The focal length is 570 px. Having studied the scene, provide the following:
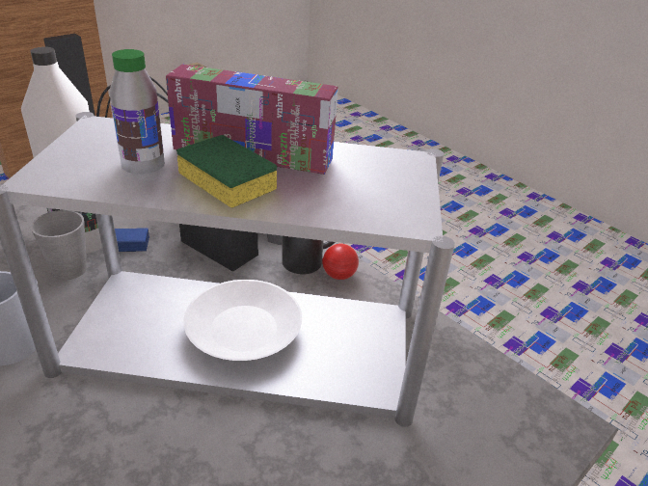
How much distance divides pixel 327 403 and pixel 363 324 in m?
0.145

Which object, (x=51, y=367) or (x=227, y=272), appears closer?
(x=51, y=367)

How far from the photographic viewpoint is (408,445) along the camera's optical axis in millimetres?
660

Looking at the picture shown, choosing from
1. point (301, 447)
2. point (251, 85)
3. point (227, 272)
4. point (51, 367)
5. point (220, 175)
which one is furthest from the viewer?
point (227, 272)

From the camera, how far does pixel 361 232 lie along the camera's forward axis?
54.2cm

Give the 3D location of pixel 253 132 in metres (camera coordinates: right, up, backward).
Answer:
(-0.077, 0.120, -0.621)

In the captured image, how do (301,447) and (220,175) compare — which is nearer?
(220,175)

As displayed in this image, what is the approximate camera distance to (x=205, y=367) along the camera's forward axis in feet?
2.356

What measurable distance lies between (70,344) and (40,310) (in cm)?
10.0

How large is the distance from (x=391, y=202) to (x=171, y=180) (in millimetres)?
232

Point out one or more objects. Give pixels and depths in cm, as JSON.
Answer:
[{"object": "sponge", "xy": [227, 170], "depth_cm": 56.5}, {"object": "cup", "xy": [65, 247], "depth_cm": 82.0}, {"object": "plate", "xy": [242, 319], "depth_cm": 78.7}, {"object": "ball", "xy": [340, 261], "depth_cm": 86.4}]

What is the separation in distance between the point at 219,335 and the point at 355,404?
8.09 inches

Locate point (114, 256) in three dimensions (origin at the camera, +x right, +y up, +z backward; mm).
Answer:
(-309, -19, -838)

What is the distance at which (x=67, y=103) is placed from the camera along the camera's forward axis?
0.788 metres

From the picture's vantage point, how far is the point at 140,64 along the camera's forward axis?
554 mm

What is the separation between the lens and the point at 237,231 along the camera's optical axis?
866 mm

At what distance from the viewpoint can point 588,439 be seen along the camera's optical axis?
26.89 inches

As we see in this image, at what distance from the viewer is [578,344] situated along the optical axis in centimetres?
217.4
